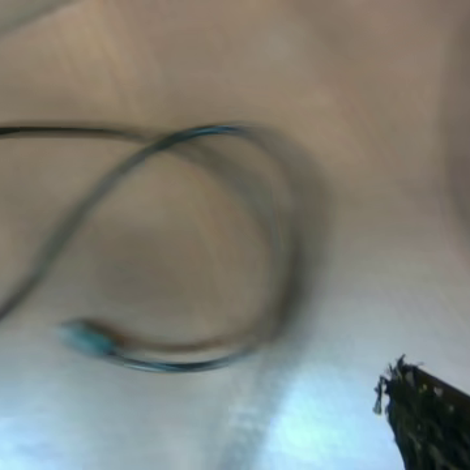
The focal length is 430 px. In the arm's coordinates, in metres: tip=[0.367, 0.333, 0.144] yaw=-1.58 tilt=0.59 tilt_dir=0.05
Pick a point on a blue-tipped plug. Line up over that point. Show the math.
Blue-tipped plug: pixel (86, 338)
Where the gripper would land: (194, 329)
Error right in the image ≈ -0.062 m
Error up in the image ≈ -0.007 m
Image right, in the arm's axes = (cos(yaw), sin(yaw)) = (cos(-1.58), sin(-1.58)) = (-0.009, -1.000)
Image up, in the arm's axes = (-sin(yaw), cos(yaw)) = (1.000, -0.009)
Move = error right × image right + error up × image up = -0.062 × (-0.009, -1.000) + (-0.007) × (1.000, -0.009) = (-0.006, 0.062) m
Goal = tip + move = (0.367, 0.333) + (-0.006, 0.062) = (0.361, 0.395) m
Distance to move = √((-0.006)² + 0.062²) = 0.062 m
Lined up already (within 0.02 m)? 0.062 ≥ 0.02, so no
